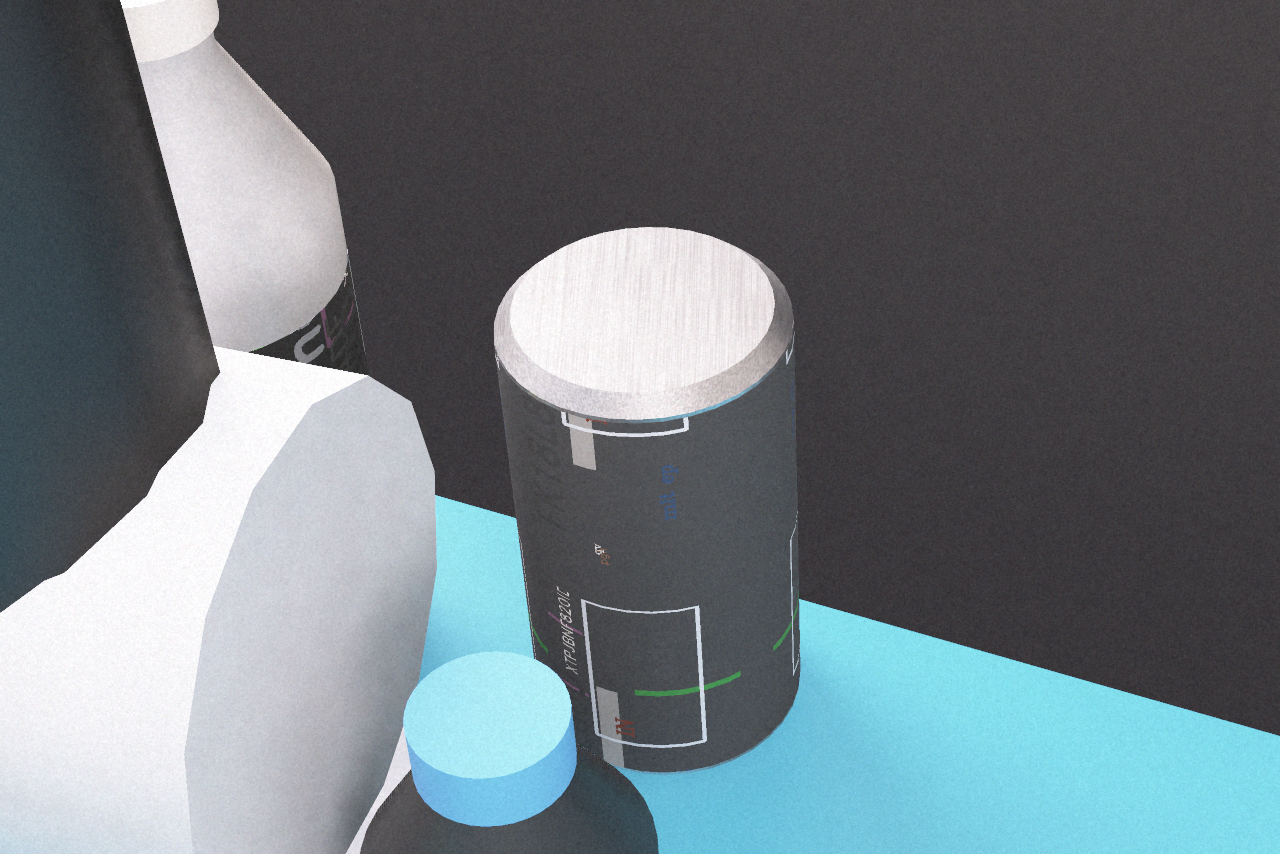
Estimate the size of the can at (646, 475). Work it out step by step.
Real size ≈ 13.2 cm
Opposite edges: (642, 227), (652, 773)
Size in pixels = √((652 - 642)² + (773 - 227)²) = 546 px
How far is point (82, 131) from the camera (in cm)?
36.6
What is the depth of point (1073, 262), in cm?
94.6
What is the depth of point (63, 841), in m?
0.423
